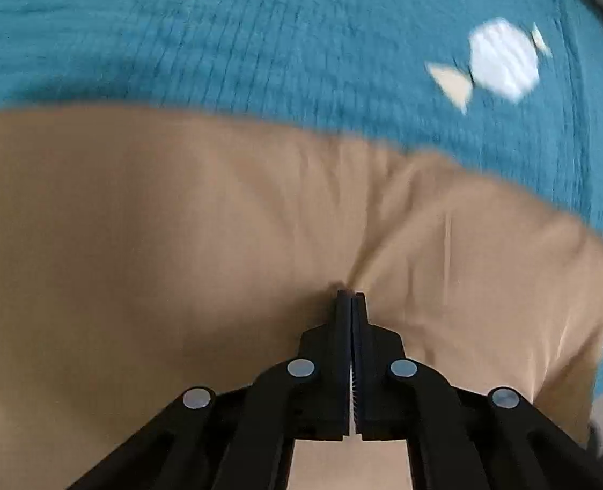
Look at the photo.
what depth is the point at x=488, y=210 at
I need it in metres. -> ~0.142 m
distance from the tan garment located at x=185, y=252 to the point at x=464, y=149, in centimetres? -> ~16.3 cm
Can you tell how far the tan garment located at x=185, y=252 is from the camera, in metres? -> ~0.114 m
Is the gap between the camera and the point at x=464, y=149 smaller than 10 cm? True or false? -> False
